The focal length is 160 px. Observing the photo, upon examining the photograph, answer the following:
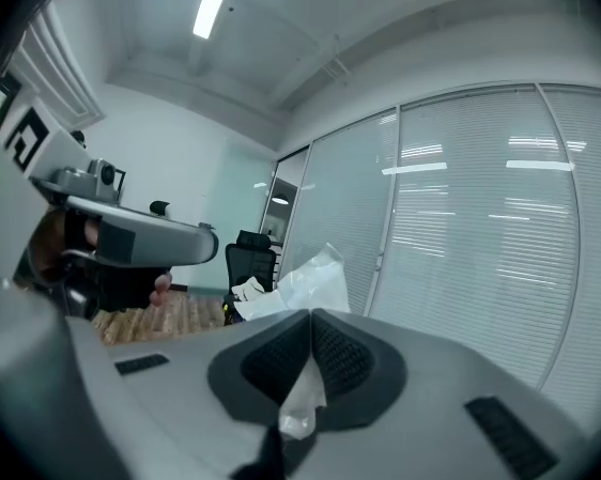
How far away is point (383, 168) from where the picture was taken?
1005mm

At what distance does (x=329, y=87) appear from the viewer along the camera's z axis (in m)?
1.73

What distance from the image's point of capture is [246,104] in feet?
6.84

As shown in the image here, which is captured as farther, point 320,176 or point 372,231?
point 320,176

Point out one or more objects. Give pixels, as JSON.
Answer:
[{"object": "packet", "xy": [307, 273]}]

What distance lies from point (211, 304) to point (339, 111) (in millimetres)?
2949

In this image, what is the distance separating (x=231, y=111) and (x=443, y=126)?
9.009 feet

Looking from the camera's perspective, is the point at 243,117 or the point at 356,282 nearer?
the point at 356,282

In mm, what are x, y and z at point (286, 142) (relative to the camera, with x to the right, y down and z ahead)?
(-248, -1579, 2353)

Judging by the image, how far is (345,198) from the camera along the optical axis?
4.060 feet

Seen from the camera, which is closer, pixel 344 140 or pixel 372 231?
pixel 372 231

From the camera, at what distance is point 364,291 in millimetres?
980

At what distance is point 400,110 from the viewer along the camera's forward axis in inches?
35.90

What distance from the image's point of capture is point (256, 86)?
80.11 inches

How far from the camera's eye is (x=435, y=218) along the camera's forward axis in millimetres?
707

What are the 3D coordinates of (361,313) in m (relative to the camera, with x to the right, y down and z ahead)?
(0.390, 0.481, 0.956)

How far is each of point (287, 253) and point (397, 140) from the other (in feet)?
4.78

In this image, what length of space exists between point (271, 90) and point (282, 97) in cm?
35.5
